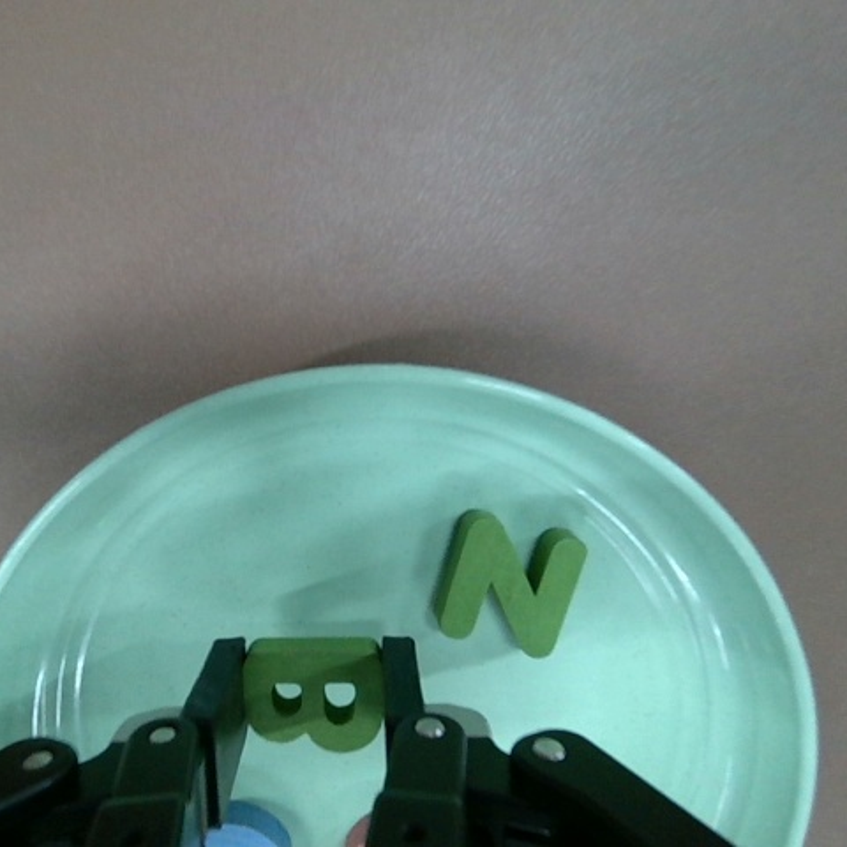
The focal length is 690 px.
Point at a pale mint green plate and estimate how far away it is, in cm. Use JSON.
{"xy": [292, 503], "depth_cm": 16.4}
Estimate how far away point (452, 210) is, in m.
0.154
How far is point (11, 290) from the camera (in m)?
0.158
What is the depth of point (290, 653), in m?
0.149
